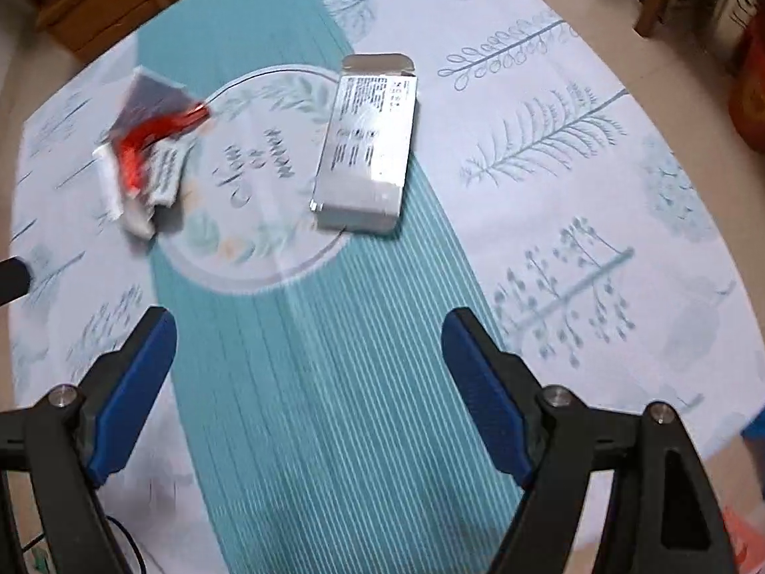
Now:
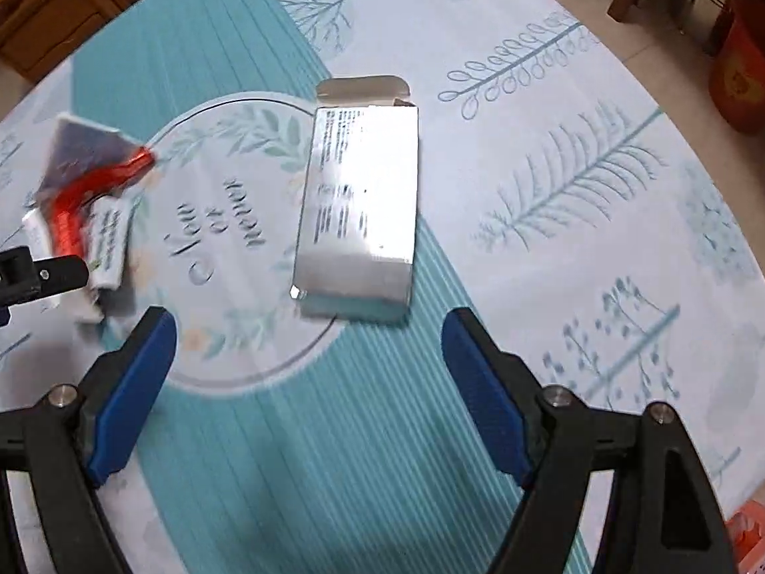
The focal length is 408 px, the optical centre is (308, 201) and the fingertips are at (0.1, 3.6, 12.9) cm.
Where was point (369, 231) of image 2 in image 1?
[372, 162]
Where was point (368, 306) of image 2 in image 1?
[368, 219]
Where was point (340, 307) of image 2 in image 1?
[347, 220]
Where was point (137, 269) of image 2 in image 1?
[188, 195]
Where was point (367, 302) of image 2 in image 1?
[368, 215]
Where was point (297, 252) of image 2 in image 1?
[317, 180]
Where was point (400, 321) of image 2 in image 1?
[393, 233]
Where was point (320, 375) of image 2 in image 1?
[327, 276]
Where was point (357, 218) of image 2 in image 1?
[364, 153]
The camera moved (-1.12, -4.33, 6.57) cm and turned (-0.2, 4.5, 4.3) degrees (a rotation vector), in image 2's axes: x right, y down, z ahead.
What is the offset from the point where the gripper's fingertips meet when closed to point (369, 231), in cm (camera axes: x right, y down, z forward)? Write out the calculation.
Same point in image 1: (372, 162)
Lens distortion: small
Without the rotation = (372, 162) rotated by (0.2, -4.5, -4.3) degrees = (336, 157)
Disparity in y = 157 - 231 = -74 px
Pixels from centre = 157 - 201 = -44 px
Depth = (focal length × move down - pixels from centre × move ahead) / disparity = (408 × (-4.33) - (-44) × 6.57) / (-74) = (-1766.64 - (-289.08)) / (-74) = -1477.56 / (-74) = 20.0 cm
Right of the camera = (x - centre x) × depth / focal length = (369 - 308) × 20.0 / 408 = 3.0 cm
Down from the camera = (y - centre y) × depth / focal length = (231 - 201) × 20.0 / 408 = 1.5 cm
Offset = (right, down, depth) - fingertips = (3.0, 1.5, 20.0) - (0.1, 3.6, 12.9) = (2.9, -2.1, 7.1) cm
Between the fingers? no
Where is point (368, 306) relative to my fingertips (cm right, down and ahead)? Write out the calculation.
Same point in image 1: (368, 219)
Lens distortion: small
Without the rotation = (368, 219) rotated by (0.2, -4.5, -4.3) degrees = (337, 214)
Disparity in y = 214 - 306 = -92 px
Pixels from centre = 214 - 201 = 13 px
Depth = (focal length × move down - pixels from centre × move ahead) / disparity = (408 × (-4.33) - 13 × 6.57) / (-92) = (-1766.64 - 85.41) / (-92) = -1852.05 / (-92) = 20.1 cm
Right of the camera ≈ 3.1 cm
Down from the camera ≈ 5.3 cm
Offset = (right, down, depth) - fingertips = (3.1, 5.3, 20.1) - (0.1, 3.6, 12.9) = (3.0, 1.7, 7.2) cm
Between the fingers? no
